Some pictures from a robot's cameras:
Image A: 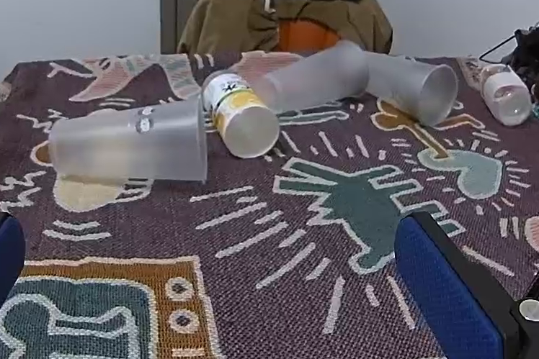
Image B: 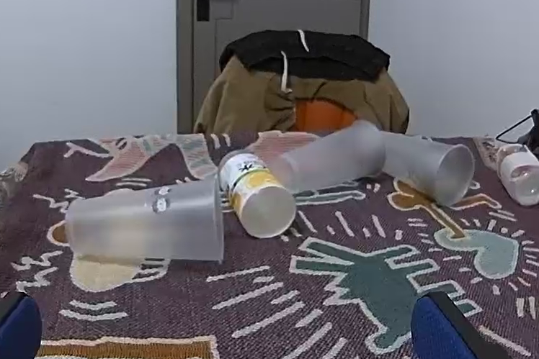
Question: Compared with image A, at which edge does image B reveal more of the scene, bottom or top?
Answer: Top

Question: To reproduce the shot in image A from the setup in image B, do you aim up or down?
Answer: Down

